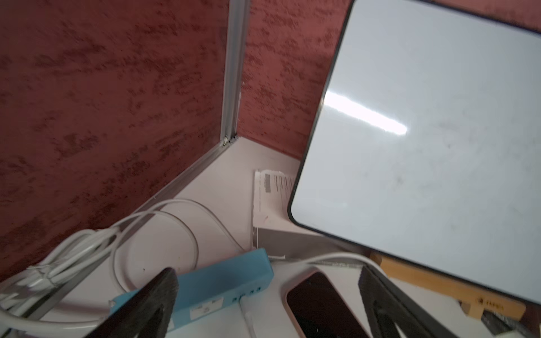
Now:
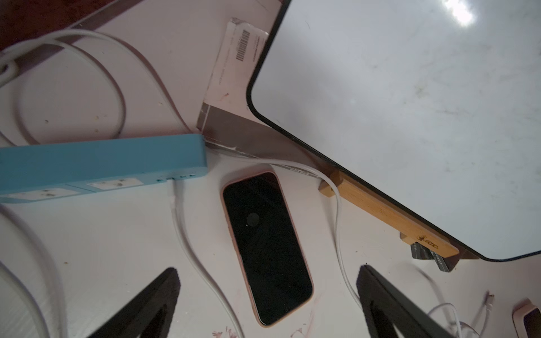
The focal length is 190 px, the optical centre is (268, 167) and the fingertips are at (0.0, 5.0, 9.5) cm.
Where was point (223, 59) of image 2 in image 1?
[257, 194]
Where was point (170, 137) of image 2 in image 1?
[239, 256]
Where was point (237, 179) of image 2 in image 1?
[294, 285]
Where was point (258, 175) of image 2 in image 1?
[310, 276]
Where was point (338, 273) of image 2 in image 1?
out of view
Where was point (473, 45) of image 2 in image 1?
[412, 151]
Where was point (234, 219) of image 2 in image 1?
[304, 325]
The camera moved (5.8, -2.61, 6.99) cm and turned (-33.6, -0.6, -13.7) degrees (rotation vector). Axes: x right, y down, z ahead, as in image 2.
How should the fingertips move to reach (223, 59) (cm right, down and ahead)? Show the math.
In image 1: (257, 194)
Lens distortion: small
Without the rotation = (257, 194) rotated by (33.6, 0.6, 13.7) degrees = (266, 74)
Shift in x = 266 - 223 = 43 px
Pixels from centre = 266 - 268 = -2 px
Depth = (focal length × move right - pixels from centre × move ahead) / shift = (190 × 5.8 - (-2) × 6.99) / 43 = (1102 - (-13.98)) / 43 = 1115.98 / 43 = 26.0 cm
Right of the camera ≈ -6.2 cm
Down from the camera ≈ -13.9 cm
From the fingertips = (right, down, depth) - fingertips = (-6.2, -13.9, 26.0) - (0.0, 5.0, 9.5) = (-6.2, -18.9, 16.5) cm
Is that point where the fingertips would close? no
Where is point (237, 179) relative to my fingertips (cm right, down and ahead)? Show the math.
In image 1: (294, 285)
Lens distortion: small
Without the rotation = (294, 285) rotated by (33.6, 0.6, 13.7) degrees = (280, 165)
Shift in x = 280 - 237 = 43 px
Pixels from centre = 280 - 268 = 12 px
Depth = (focal length × move right - pixels from centre × move ahead) / shift = (190 × 5.8 - 12 × 6.99) / 43 = (1102 - 83.88) / 43 = 1018.12 / 43 = 23.7 cm
Right of the camera = (x - centre x) × depth / focal length = (237 - 268) × 23.7 / 190 = -3.9 cm
Down from the camera = (y - centre y) × depth / focal length = (179 - 167) × 23.7 / 190 = 1.5 cm
From the fingertips = (right, down, depth) - fingertips = (-3.9, 1.5, 23.7) - (0.0, 5.0, 9.5) = (-3.9, -3.5, 14.2) cm
Is that point where the fingertips would close? no
